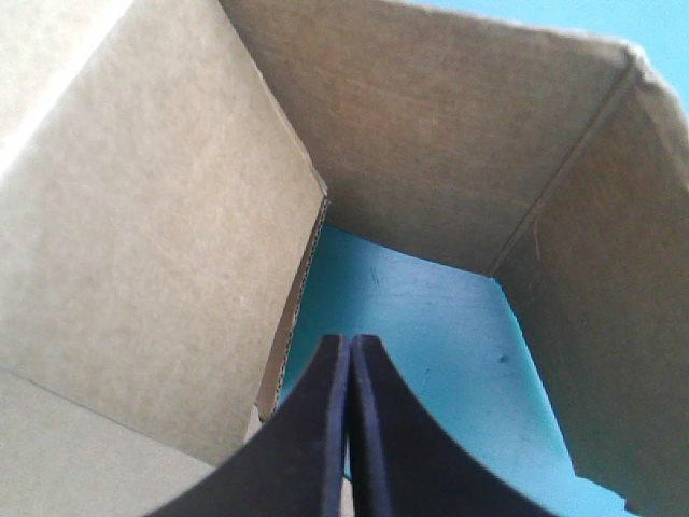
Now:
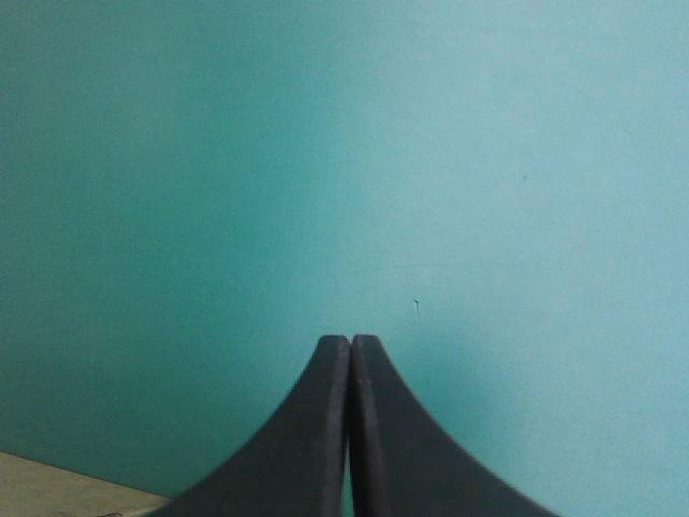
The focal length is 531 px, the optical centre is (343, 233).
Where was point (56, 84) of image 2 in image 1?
out of view
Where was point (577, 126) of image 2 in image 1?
out of view
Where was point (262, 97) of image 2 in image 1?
out of view
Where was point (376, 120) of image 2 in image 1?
out of view
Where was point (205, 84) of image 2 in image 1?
out of view
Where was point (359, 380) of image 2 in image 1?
on the gripper
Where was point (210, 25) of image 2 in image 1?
out of view
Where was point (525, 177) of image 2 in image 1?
out of view
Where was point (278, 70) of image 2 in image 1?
out of view
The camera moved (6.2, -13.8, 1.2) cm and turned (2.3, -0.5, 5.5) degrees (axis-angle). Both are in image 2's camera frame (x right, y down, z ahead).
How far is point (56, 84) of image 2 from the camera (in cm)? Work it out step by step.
Same point in image 1: out of view, so can't triangulate
Estimated depth ≈ 34.1 cm
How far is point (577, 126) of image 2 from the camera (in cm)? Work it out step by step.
Same point in image 1: out of view, so can't triangulate
Estimated depth ≈ 28.0 cm
